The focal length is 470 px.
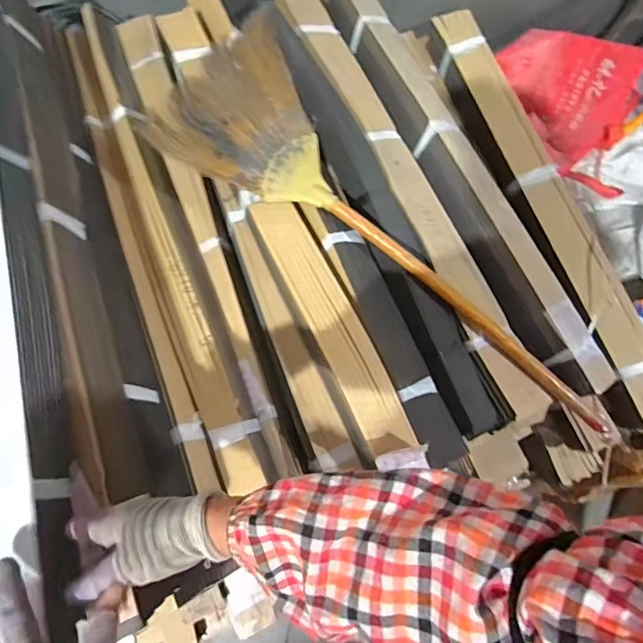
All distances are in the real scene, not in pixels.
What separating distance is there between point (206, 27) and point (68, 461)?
32.06 inches

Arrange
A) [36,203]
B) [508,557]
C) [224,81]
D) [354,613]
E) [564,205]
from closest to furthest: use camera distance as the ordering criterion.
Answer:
[508,557] → [354,613] → [36,203] → [224,81] → [564,205]

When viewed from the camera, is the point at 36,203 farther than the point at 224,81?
No

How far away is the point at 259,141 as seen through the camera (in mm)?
772

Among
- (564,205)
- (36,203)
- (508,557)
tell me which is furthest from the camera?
(564,205)

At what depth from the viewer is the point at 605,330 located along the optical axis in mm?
957

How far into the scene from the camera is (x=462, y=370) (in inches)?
31.21

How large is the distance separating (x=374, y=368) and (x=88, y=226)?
495 millimetres

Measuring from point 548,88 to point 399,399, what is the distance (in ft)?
3.251

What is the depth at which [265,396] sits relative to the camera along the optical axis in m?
0.786

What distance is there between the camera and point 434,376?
784mm

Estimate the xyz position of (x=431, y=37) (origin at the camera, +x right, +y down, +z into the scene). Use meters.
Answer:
(0.280, -0.723, 1.150)

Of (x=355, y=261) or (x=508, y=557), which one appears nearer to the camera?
(x=508, y=557)

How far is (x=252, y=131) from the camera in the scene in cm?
77.5

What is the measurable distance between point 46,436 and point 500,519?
45.0cm

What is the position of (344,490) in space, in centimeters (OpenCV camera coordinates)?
(1.5, 11.5, 33.2)

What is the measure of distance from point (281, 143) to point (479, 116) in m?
0.574

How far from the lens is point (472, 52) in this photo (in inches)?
43.20

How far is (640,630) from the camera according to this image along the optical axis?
0.211 metres

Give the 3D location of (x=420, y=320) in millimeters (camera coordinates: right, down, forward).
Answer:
(167, -2, 799)

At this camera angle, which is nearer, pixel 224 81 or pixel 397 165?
pixel 224 81

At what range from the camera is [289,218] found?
0.771 m

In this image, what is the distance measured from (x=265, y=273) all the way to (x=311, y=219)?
4.85 inches
